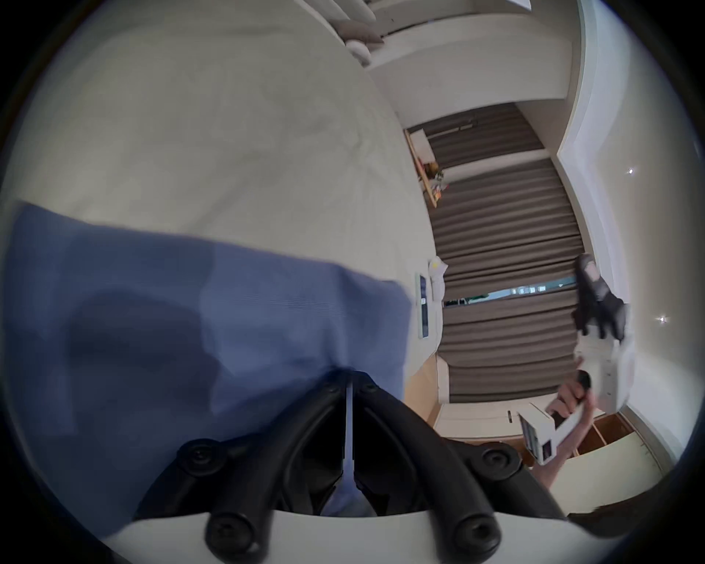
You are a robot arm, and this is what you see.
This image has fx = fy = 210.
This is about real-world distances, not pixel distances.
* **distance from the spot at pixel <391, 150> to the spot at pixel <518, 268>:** 2712 mm
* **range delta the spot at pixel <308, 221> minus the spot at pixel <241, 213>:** 58 mm
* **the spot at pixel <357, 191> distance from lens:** 273 mm
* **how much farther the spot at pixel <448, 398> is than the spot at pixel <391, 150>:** 2180 mm
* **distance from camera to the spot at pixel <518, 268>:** 2206 mm
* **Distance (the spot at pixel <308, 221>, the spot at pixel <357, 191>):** 125 mm
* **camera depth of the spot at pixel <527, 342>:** 2094 mm
